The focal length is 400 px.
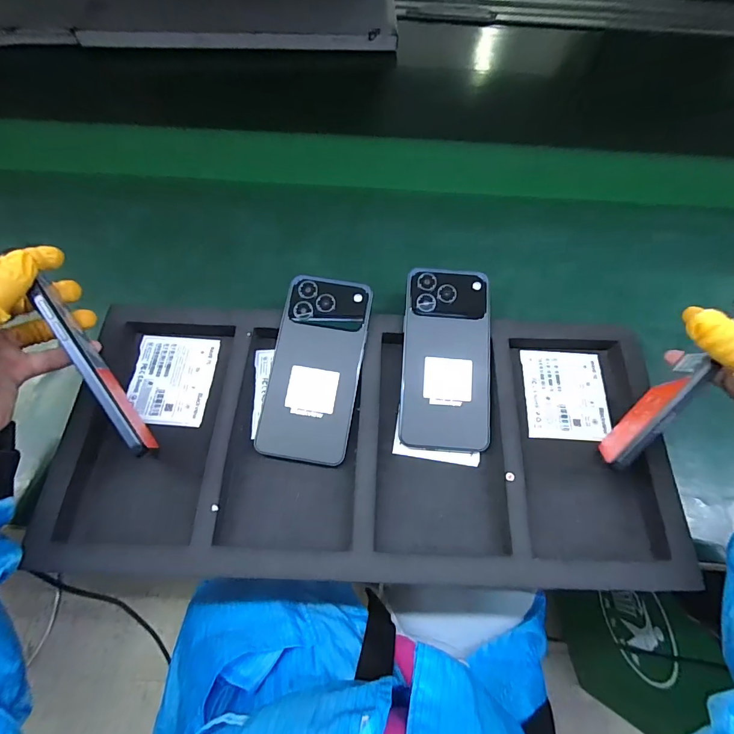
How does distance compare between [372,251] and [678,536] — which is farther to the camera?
[372,251]

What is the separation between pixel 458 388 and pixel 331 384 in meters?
0.110

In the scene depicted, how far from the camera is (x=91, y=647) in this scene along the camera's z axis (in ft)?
2.776

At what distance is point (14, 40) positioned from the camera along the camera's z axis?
551 millimetres

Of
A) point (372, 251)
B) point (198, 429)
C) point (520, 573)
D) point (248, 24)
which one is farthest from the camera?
point (248, 24)

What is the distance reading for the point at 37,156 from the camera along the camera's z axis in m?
0.530

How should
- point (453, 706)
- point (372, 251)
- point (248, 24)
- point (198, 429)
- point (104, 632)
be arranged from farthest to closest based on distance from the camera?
point (104, 632)
point (248, 24)
point (372, 251)
point (198, 429)
point (453, 706)

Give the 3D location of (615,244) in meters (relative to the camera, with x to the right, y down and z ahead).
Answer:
(0.291, -0.144, 0.473)

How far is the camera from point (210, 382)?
0.367 m

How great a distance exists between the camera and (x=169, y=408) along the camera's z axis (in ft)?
1.161

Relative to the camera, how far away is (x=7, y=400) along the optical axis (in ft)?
0.916

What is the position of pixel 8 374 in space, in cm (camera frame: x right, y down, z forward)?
(-26.1, 0.5, 29.4)

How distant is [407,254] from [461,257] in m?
0.061

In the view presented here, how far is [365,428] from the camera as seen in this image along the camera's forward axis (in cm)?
33.2

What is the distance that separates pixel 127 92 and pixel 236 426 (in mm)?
677

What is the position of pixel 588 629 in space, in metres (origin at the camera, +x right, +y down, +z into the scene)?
(0.462, 0.546, 0.841)

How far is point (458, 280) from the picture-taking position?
0.368m

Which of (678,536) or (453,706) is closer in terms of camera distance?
(453,706)

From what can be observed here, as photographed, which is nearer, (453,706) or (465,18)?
(453,706)

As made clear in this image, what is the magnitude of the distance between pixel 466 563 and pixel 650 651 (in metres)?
0.532

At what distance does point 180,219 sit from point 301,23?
42.1cm

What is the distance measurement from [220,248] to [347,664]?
42.7 cm

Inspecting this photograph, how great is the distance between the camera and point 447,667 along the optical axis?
27.9cm
